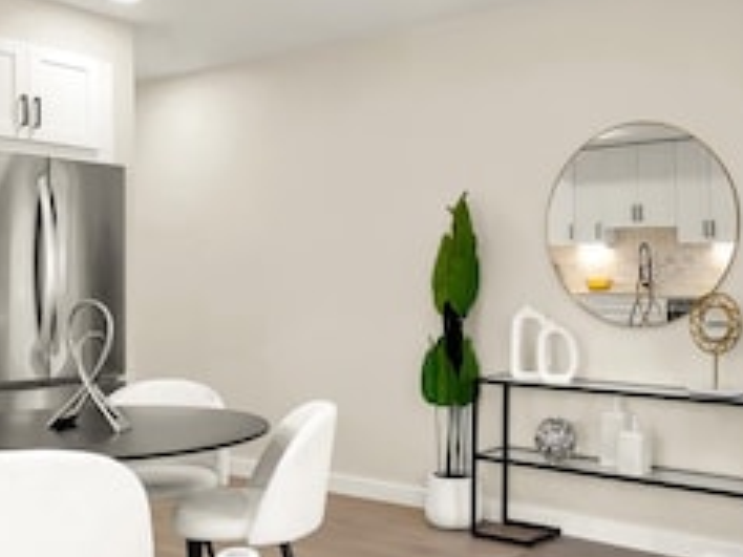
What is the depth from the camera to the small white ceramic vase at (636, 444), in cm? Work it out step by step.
Edge pixels: (636, 416), (632, 477)
Real size parallel to the image plane ≈ 27.4 cm
Apparent size = √((636 − 632)² + (477 − 416)²) = 61 px
Focal length ≈ 1000 px
Depth = focal length × real size ÷ apparent size = 1000 × 27.4 ÷ 61 = 449.2 cm
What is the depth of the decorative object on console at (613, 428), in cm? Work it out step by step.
Edge pixels: (616, 398), (606, 467)
Real size parallel to the image plane ≈ 31.5 cm
Apparent size = √((616 − 606)² + (467 − 398)²) = 70 px
Depth = focal length × real size ÷ apparent size = 1000 × 31.5 ÷ 70 = 450.0 cm
